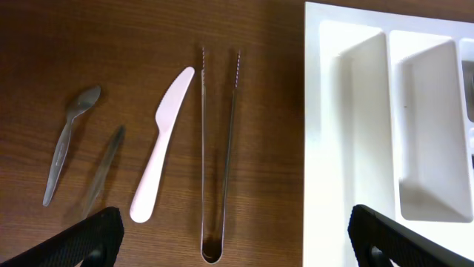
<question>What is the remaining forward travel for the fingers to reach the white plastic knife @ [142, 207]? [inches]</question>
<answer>Around 4.4 in to go.</answer>
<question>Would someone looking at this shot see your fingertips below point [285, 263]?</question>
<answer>No.</answer>
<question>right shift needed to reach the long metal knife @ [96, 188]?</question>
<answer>no</answer>
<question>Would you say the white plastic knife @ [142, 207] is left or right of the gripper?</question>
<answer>My answer: left.</answer>
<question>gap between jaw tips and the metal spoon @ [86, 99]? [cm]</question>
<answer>About 23.8 cm straight-line.</answer>
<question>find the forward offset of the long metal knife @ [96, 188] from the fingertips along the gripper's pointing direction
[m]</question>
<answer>Looks like 0.122 m.</answer>
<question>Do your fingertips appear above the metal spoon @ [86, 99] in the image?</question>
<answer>No.</answer>
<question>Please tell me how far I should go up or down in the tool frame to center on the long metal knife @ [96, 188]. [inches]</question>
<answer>In gripper coordinates, the vertical correction needed to align with the long metal knife @ [96, 188] is 3.3 in down.</answer>
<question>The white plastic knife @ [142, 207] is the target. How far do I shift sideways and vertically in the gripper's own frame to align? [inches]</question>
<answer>You'd move 3.7 in to the left and 3.9 in down.</answer>
